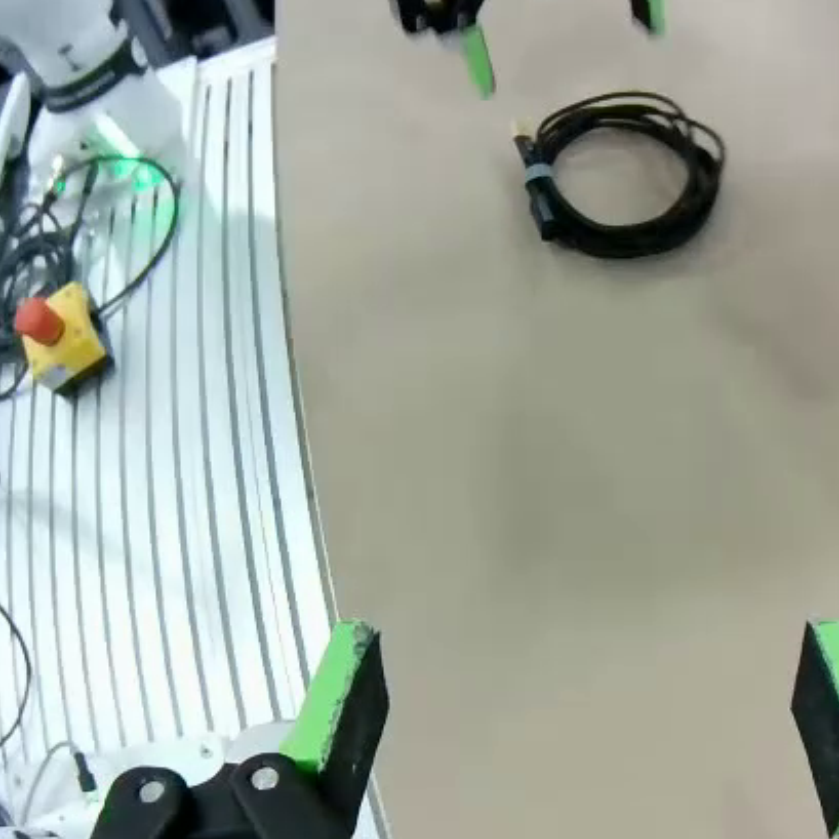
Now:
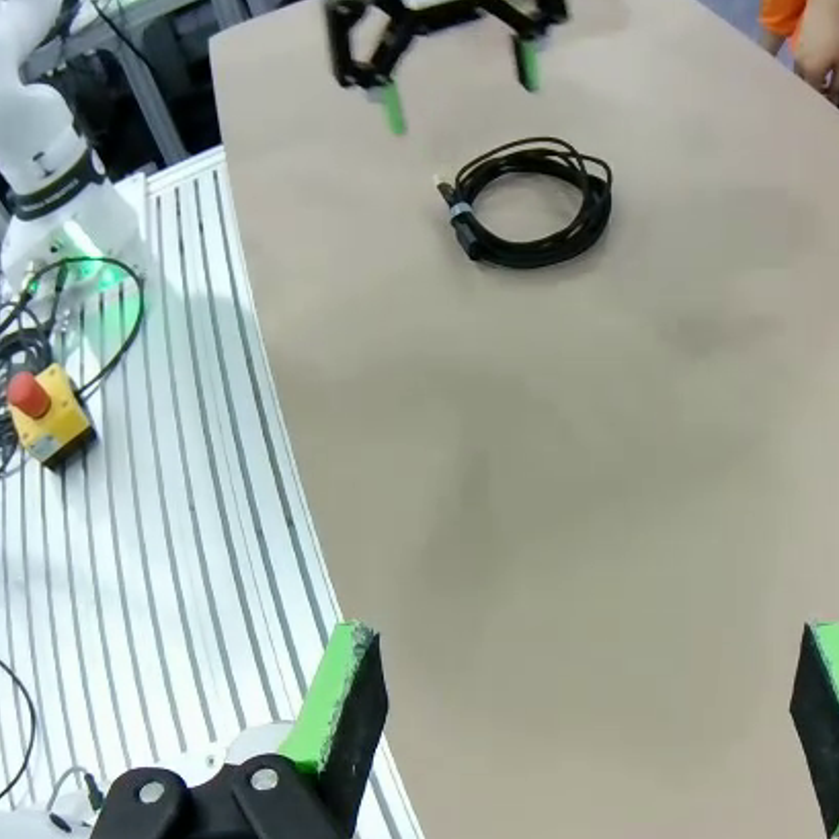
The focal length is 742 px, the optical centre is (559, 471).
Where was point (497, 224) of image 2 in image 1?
[580, 195]
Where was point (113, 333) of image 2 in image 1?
[143, 243]
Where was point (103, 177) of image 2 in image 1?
[144, 67]
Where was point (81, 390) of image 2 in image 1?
[101, 310]
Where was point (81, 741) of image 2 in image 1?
[75, 703]
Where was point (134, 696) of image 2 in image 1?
[132, 664]
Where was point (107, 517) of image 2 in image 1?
[117, 459]
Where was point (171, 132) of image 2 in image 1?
out of view
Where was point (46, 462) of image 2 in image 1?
[57, 390]
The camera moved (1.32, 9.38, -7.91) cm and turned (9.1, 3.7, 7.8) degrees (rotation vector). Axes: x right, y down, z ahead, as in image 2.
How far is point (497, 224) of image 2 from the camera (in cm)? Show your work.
Same point in image 1: (580, 195)
Lens distortion: too large to triangulate
Depth by eye ≈ 59.4 cm
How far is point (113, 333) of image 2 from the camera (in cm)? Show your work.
Same point in image 1: (143, 243)
Lens distortion: too large to triangulate
Depth by eye ≈ 76.3 cm
